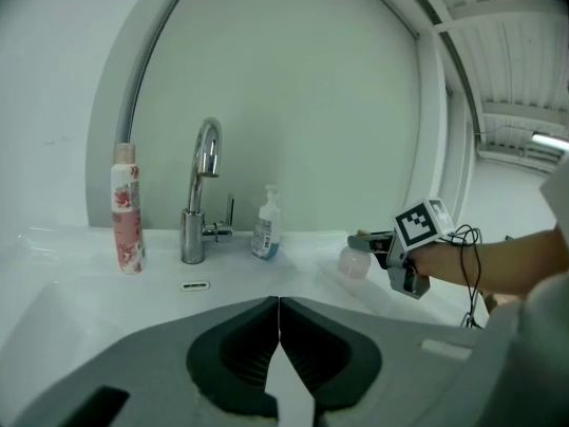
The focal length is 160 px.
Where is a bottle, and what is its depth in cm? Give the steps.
Pixel: (267, 231)
Edges: (261, 258), (277, 190)
Span in pixels = sqrt((277 - 261)^2 + (258 - 190)^2) = 70 px
Physical span ≈ 15.5 cm
Depth = focal length * physical span / span in pixels = 160 * 15.5 / 70 = 35.4 cm
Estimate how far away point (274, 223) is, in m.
0.344
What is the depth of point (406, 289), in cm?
22.4
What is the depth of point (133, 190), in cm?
19.7
